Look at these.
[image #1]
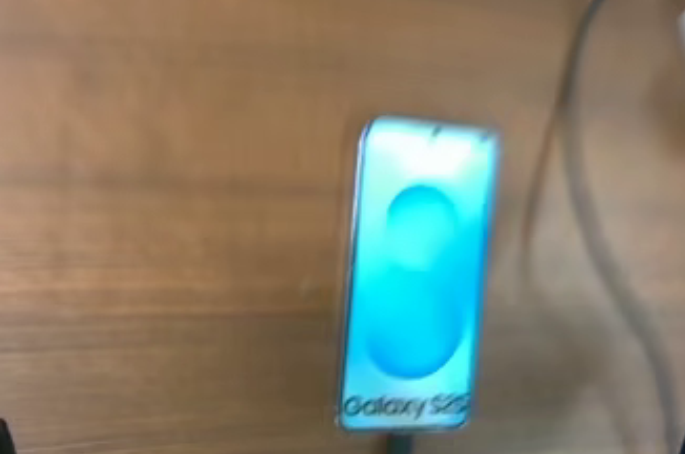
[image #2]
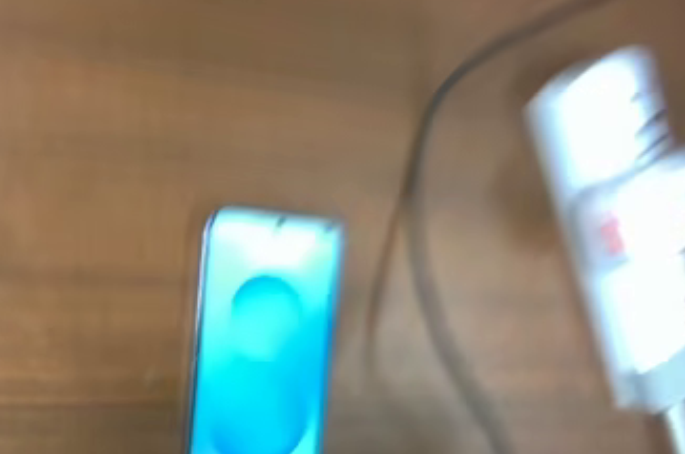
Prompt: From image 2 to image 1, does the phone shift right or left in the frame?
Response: right

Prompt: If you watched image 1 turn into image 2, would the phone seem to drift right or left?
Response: left

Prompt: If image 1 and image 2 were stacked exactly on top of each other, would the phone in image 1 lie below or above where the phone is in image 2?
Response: above

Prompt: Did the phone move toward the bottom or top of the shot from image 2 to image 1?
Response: top

